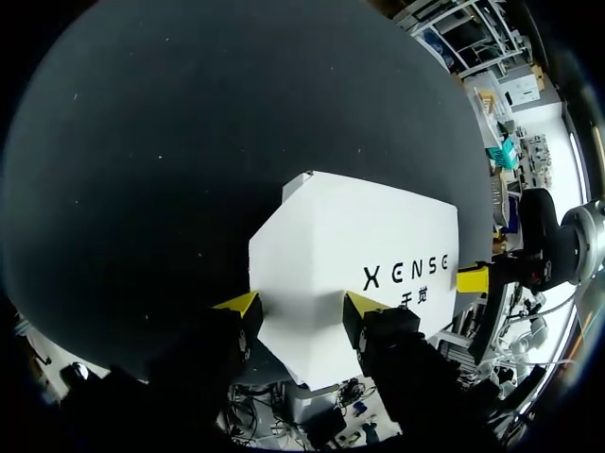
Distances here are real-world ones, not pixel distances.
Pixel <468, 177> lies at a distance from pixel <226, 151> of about 427 millimetres.
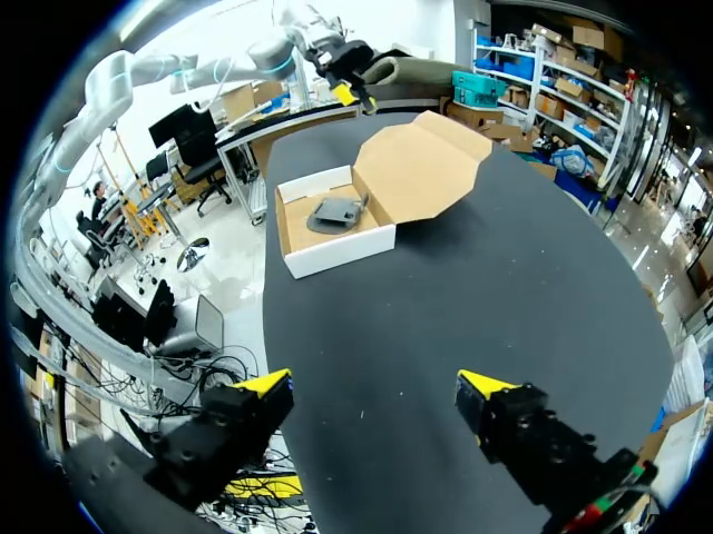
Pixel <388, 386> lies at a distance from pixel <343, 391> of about 45 millimetres.
